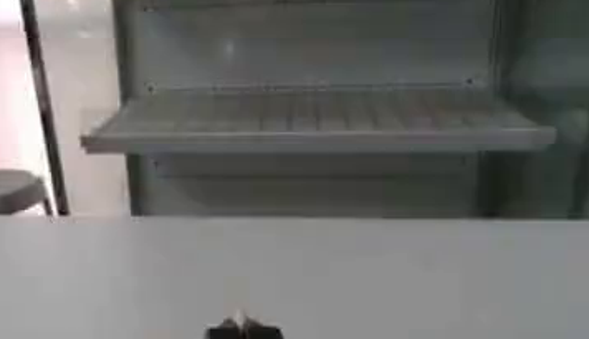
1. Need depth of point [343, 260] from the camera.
approximately 0.454 metres
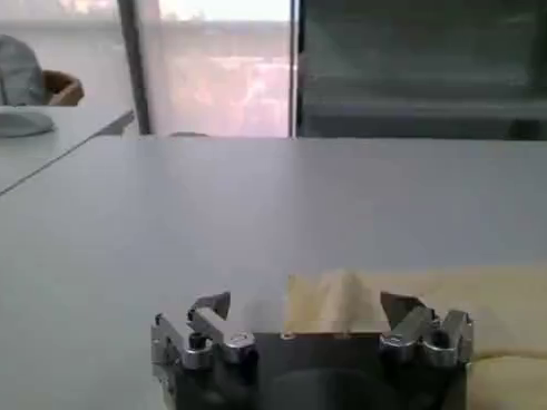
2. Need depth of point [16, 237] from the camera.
approximately 0.334 metres
